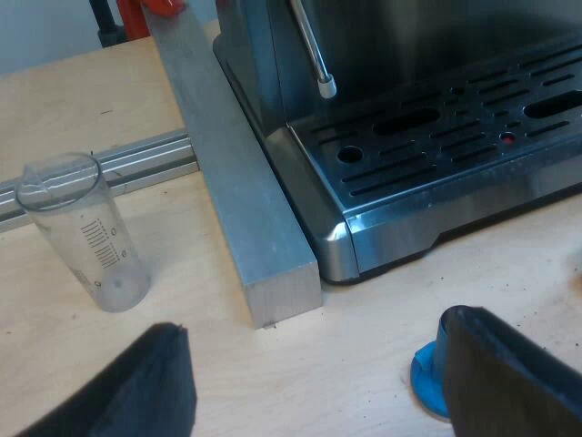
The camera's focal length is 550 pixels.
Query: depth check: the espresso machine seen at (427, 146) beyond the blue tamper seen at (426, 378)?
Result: yes
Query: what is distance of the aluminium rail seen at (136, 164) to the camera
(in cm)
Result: The camera is 49.1cm from the aluminium rail seen at (136, 164).
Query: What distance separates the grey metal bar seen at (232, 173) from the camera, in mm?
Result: The depth is 424mm.
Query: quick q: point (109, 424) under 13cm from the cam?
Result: yes
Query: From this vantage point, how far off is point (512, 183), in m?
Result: It's roughly 0.390m from the lens.
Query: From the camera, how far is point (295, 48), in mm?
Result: Roughly 408mm from the viewpoint.
